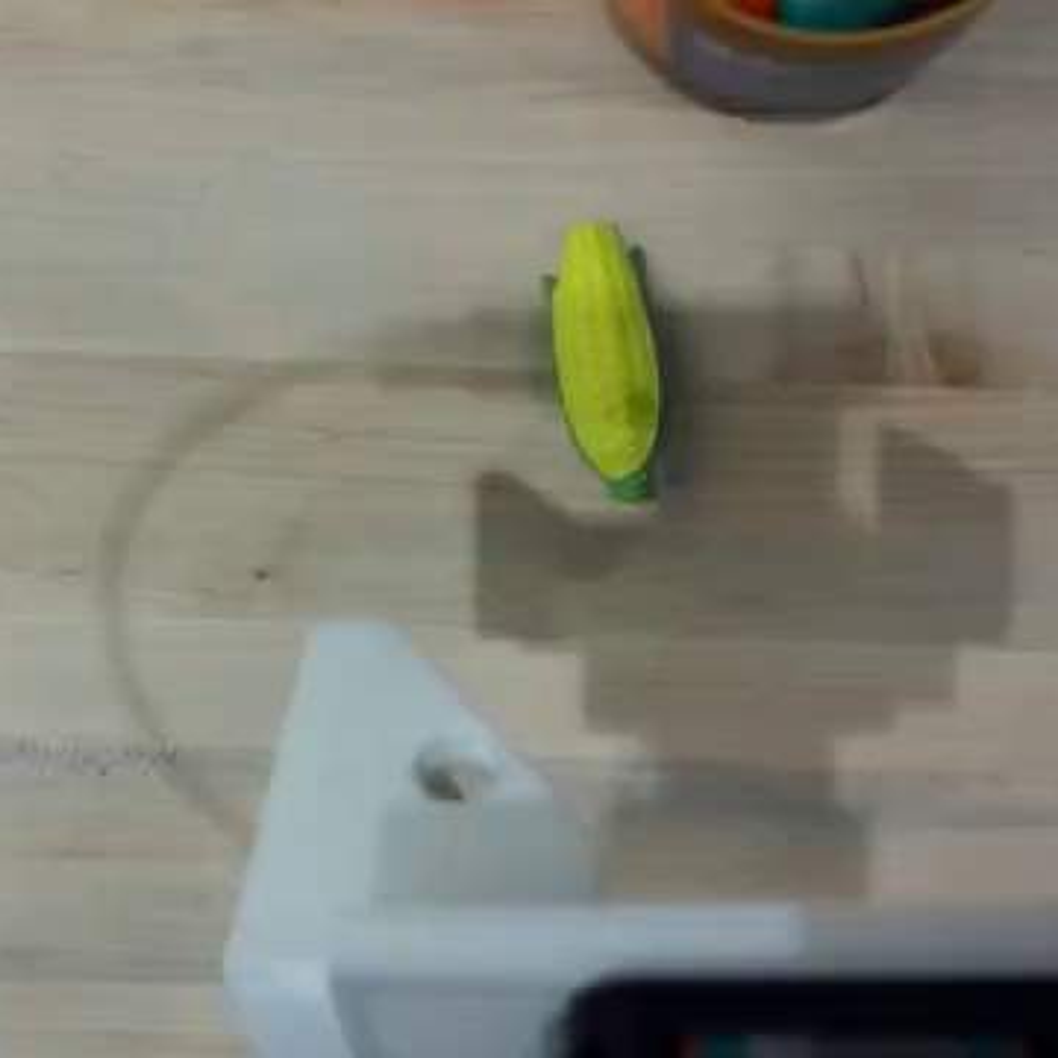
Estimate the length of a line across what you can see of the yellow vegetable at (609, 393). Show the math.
True span ~ 8.9 cm
Edge pixels: (593, 225), (620, 500)
Apparent span = sqrt((620 - 593)**2 + (500 - 225)**2) = 276 px
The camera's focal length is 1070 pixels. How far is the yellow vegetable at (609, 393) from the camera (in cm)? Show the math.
Distance from the camera = focal length * true span / apparent span = 1070 * 8.9 / 276 = 34.5 cm
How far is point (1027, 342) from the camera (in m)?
0.39
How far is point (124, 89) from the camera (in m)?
0.39
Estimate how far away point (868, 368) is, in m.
0.39
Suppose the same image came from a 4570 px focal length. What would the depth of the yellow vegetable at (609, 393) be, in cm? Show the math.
Distance from the camera = focal length * true span / apparent span = 4570 * 8.9 / 276 = 147.4 cm
